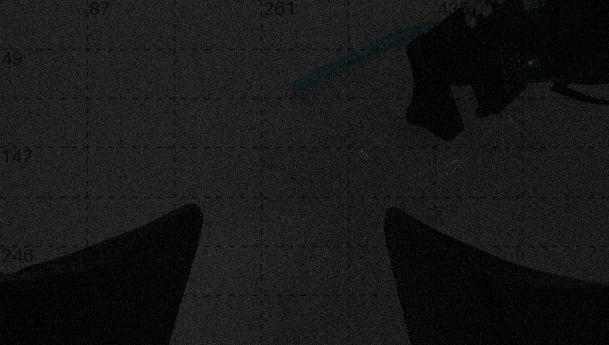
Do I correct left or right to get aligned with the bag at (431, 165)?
Going by the photo, right.

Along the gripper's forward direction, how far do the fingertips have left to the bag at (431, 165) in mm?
Looks like 192 millimeters.

